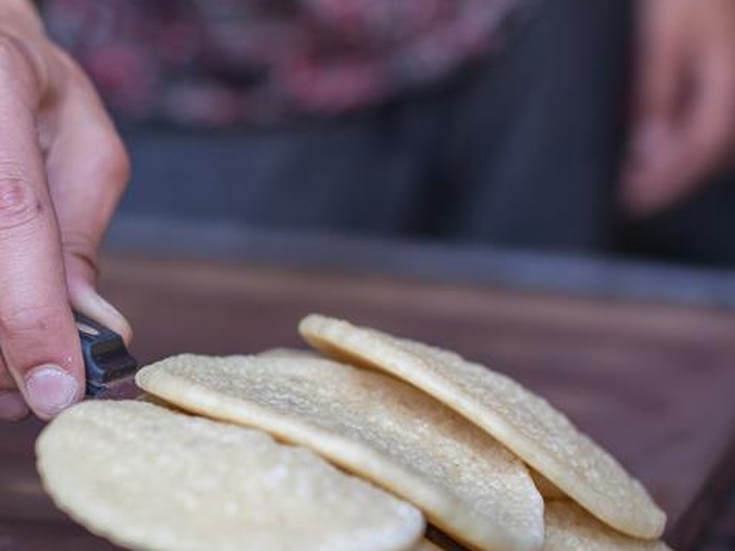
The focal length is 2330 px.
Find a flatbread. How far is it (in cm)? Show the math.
Position in the image: (369, 438)
Edge pixels: (161, 361), (539, 513)
Apparent span = √((539 - 161)² + (513 - 361)²) = 407 px
True span ≈ 10.0 cm
Distance = focal length × true span / apparent span = 2330 × 10.0 / 407 = 57.2 cm
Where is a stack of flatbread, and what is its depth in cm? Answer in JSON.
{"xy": [365, 492], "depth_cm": 53.5}
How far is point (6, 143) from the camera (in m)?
0.61
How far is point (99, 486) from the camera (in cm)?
52.9
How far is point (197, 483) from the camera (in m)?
0.53
